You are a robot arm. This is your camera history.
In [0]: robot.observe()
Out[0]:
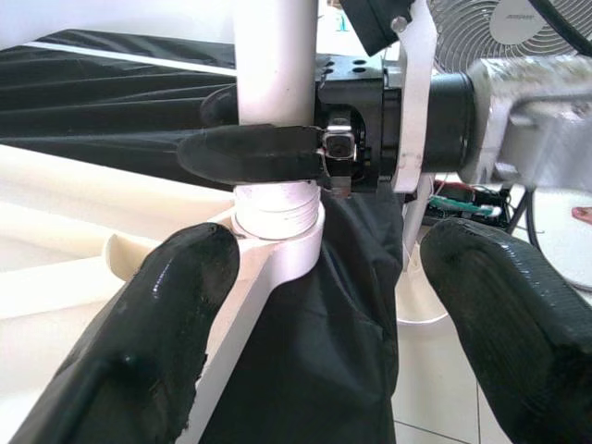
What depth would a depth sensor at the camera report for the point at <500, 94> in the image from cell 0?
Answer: 13.8 cm.
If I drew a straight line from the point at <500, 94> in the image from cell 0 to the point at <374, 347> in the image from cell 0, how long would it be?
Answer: 16.9 cm.
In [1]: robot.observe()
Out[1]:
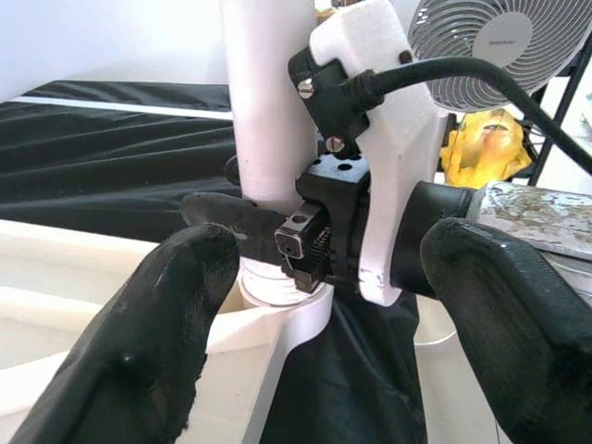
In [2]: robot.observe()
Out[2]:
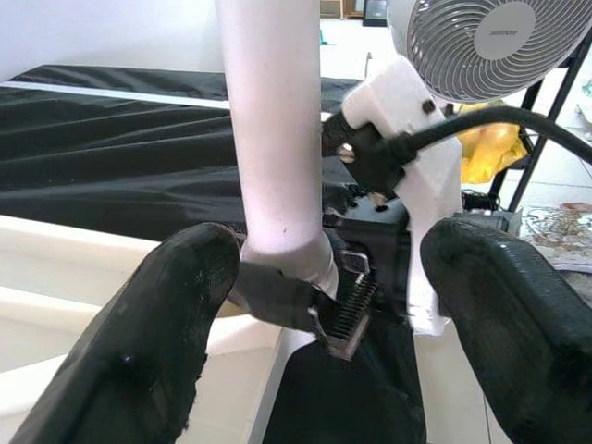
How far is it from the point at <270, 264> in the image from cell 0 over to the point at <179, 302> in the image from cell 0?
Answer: 17.1 cm.
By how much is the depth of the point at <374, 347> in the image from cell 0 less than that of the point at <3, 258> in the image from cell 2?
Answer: 4.6 cm.
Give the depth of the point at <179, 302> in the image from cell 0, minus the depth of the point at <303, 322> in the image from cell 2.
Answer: -8.3 cm.
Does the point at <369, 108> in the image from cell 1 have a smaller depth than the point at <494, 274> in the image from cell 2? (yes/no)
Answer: No.
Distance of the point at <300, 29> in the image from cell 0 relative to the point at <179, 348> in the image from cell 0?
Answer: 14.2 cm.
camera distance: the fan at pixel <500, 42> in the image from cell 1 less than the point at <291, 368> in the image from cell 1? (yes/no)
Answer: No.
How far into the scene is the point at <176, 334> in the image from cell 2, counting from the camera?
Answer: 6.4 cm.
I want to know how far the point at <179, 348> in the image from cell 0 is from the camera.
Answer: 6.6 cm.
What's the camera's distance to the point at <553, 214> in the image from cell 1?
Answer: 11.7 cm.
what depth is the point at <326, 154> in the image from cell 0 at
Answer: 16.7 cm.
